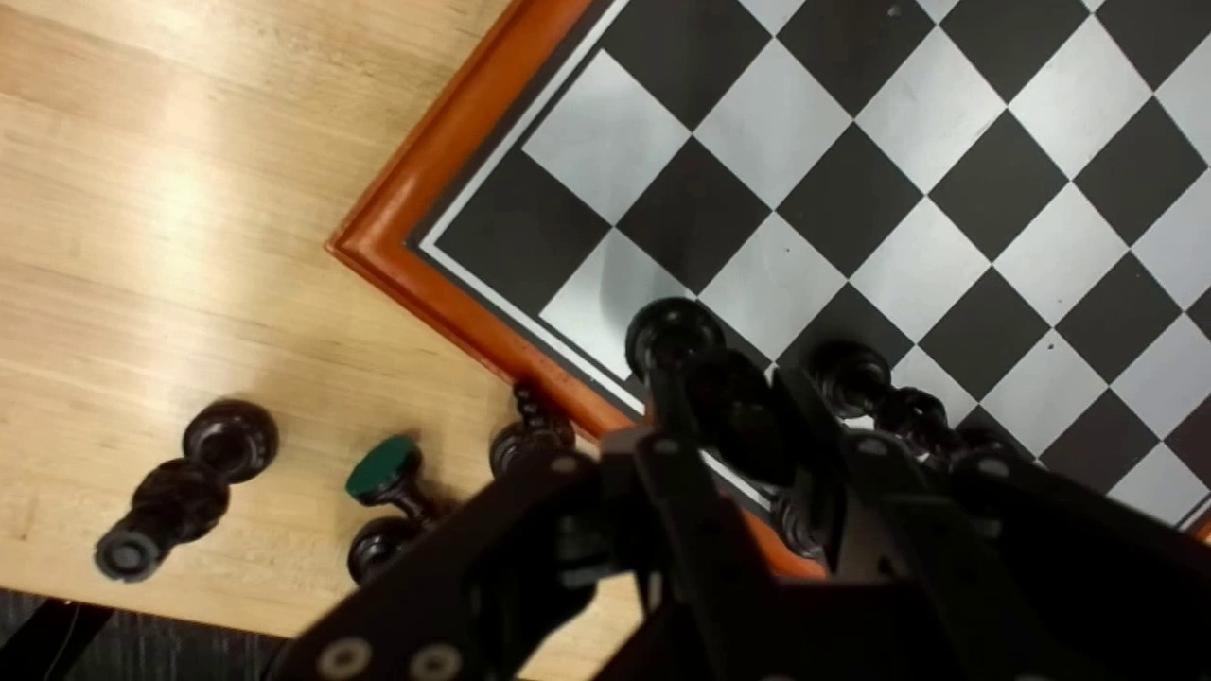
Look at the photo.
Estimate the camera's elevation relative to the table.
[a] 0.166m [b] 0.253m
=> b
